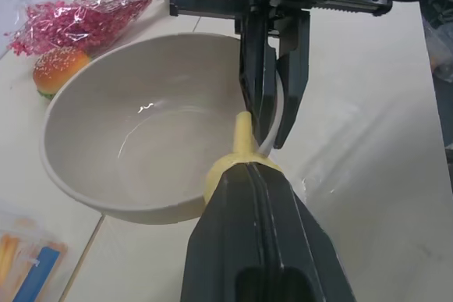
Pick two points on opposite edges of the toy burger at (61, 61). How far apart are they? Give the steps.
Physical size ≈ 8.3 cm
Edge pixels: (35, 86), (76, 48)
Size in the image = √((76 - 35)² + (86 - 48)²) = 56 px
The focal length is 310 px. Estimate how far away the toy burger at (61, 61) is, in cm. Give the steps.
Depth = focal length · physical size / size in the image = 310 · 8.3 / 56 = 45.9 cm
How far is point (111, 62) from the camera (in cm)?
19.8
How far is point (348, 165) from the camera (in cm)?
36.6
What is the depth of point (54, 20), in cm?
52.1
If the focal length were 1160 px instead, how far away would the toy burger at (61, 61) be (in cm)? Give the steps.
Depth = focal length · physical size / size in the image = 1160 · 8.3 / 56 = 171.9 cm
